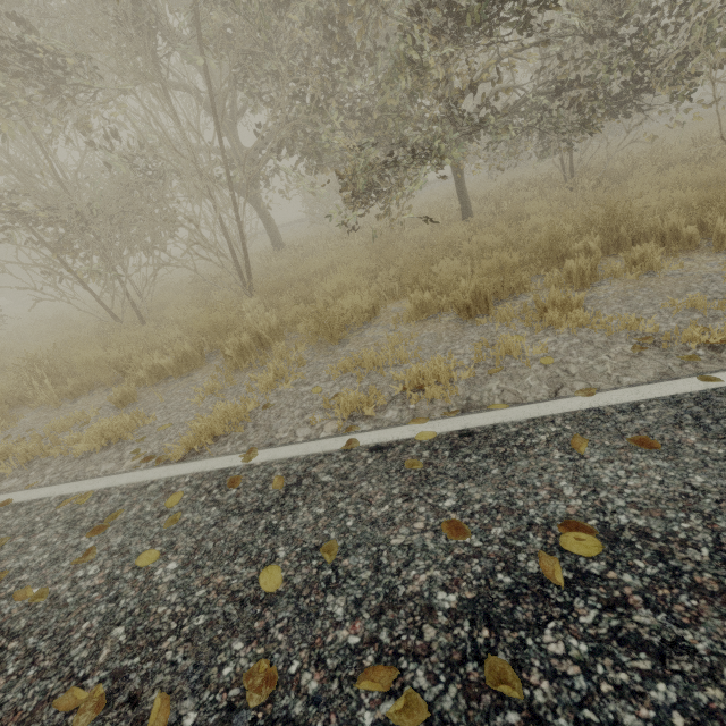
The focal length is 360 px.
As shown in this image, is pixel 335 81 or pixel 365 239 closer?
pixel 335 81

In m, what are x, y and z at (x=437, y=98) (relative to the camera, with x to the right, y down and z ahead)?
(1.21, -4.33, 5.93)

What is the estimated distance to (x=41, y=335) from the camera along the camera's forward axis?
11.6 meters

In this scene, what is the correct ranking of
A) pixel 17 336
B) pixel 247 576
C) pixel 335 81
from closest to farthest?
1. pixel 247 576
2. pixel 335 81
3. pixel 17 336

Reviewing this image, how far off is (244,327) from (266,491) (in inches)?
161

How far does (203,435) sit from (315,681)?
8.26 feet

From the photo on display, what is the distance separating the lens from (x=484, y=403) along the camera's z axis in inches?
111

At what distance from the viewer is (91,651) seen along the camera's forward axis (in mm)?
1641

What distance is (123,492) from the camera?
9.14ft

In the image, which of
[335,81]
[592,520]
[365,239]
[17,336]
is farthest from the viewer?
[17,336]

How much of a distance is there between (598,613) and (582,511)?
1.49ft

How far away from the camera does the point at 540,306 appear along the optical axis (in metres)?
3.87

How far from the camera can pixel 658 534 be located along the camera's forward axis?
4.79 feet

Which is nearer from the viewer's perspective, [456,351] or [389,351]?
[456,351]

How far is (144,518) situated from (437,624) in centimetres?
202

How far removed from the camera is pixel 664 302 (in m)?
3.54

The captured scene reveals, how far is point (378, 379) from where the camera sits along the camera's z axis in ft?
12.0

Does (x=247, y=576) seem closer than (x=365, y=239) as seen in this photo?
Yes

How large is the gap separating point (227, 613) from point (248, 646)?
217 mm

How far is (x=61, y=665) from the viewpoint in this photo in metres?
1.62

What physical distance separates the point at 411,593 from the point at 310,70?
8.72m

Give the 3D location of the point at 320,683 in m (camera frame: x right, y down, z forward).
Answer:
(-0.15, 1.15, 1.30)

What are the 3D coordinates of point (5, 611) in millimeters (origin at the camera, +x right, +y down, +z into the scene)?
(-1959, 1363, 1987)
